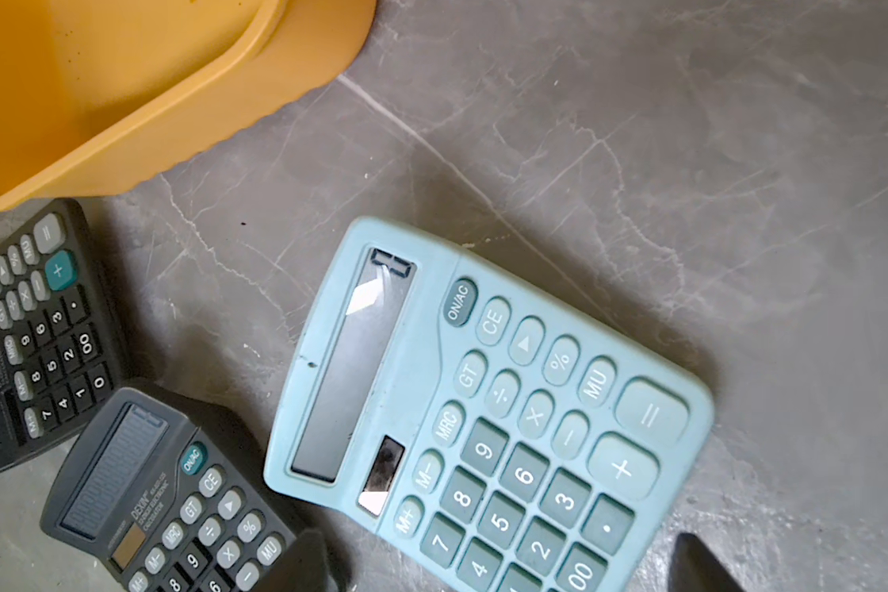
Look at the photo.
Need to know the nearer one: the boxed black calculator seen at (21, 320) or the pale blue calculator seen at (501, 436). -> pale blue calculator
